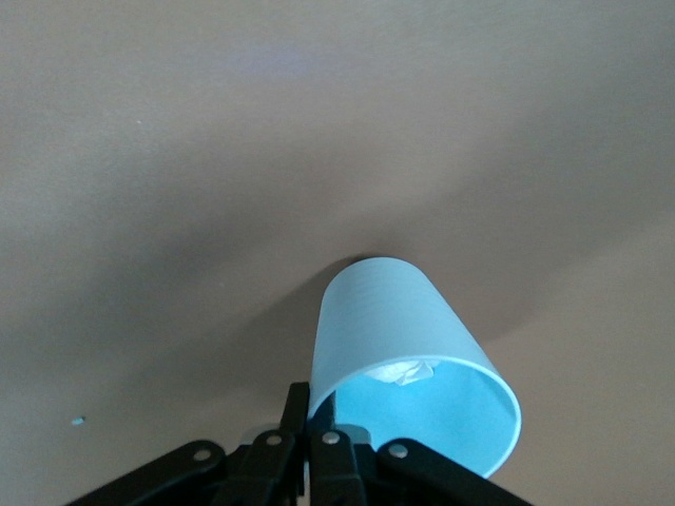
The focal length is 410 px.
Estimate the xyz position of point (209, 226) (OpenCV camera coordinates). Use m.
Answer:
(-0.066, -0.014, 0.206)

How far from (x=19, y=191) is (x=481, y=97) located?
224mm

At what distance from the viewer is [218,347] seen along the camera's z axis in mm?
235

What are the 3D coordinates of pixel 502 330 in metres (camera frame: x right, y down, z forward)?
(0.094, 0.044, 0.236)

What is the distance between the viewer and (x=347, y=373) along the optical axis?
13.1 cm

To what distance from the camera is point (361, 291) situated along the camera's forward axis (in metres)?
0.18

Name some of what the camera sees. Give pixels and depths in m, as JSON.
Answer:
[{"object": "paler blue cup", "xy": [406, 358], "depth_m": 0.129}]

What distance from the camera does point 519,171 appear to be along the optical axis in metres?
0.20

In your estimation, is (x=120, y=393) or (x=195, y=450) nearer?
(x=195, y=450)

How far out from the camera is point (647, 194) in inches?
8.05

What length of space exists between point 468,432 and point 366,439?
5.6 cm

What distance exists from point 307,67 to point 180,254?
11.2cm

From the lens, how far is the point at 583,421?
0.869 ft

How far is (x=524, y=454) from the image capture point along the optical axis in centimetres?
27.6

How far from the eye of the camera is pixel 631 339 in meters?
0.24

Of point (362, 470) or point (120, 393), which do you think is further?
point (120, 393)

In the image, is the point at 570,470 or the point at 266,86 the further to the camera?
the point at 570,470

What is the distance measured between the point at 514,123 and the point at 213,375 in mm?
213
